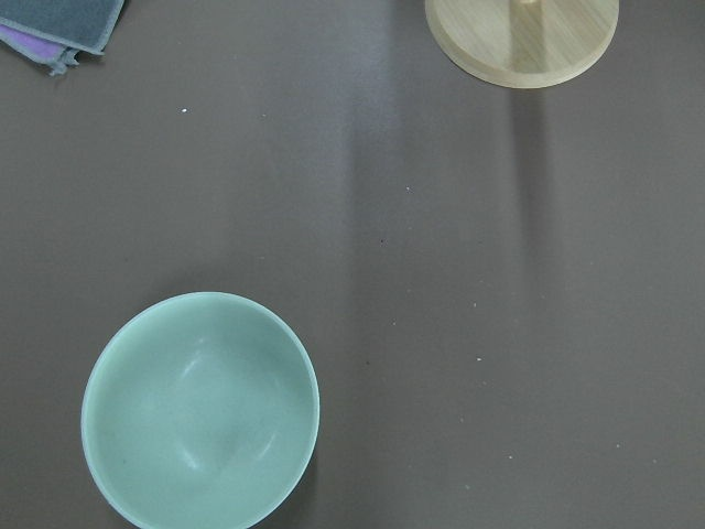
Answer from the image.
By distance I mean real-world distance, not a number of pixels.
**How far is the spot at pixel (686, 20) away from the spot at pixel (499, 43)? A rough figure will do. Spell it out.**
sixteen centimetres

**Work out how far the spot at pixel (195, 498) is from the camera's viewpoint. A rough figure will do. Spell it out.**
thirty-one centimetres

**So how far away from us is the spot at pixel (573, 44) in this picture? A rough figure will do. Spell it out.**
thirty-nine centimetres

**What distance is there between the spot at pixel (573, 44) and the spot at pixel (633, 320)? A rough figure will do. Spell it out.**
twenty-one centimetres

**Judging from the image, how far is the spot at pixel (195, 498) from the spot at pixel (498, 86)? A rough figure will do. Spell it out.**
thirty-six centimetres

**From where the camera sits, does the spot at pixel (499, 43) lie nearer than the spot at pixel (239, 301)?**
no

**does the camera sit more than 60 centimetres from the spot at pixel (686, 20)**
no

